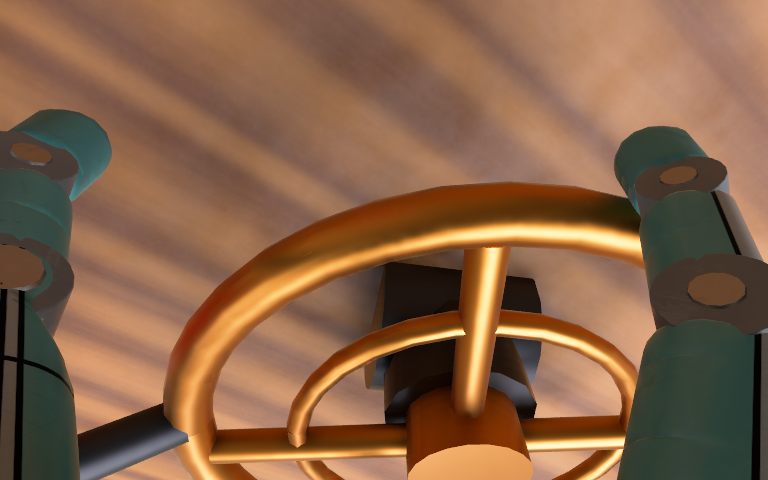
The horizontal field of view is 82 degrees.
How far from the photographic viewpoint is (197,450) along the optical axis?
0.513 ft

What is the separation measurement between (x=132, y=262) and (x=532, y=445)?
17.8 cm

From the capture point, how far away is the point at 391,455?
16.3cm

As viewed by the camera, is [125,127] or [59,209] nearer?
[59,209]

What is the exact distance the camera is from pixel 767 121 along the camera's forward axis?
0.521ft

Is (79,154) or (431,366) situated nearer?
(79,154)

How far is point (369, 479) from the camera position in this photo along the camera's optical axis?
1.004 feet

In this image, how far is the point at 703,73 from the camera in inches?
5.85

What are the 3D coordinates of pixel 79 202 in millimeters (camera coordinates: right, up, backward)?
(-119, 15, -173)

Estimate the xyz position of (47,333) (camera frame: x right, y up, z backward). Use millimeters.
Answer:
(-47, -13, -62)

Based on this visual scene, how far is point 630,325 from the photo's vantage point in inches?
8.66

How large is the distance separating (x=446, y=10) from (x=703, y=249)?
0.101 metres

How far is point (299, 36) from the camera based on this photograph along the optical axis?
5.49 inches

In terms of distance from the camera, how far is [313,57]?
14.3cm

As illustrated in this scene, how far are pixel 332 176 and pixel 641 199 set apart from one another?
0.350 feet

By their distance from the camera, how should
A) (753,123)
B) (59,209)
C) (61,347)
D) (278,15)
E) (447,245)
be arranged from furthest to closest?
(61,347) → (753,123) → (278,15) → (447,245) → (59,209)

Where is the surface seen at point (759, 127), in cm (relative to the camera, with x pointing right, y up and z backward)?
(13.6, 4.1, -16.0)

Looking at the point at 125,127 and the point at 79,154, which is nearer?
the point at 79,154

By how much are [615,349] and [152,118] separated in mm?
171

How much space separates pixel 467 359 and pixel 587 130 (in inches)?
3.68

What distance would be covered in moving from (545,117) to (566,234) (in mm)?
70

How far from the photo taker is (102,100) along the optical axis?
150 mm

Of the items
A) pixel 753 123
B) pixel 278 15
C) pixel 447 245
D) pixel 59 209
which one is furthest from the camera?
pixel 753 123
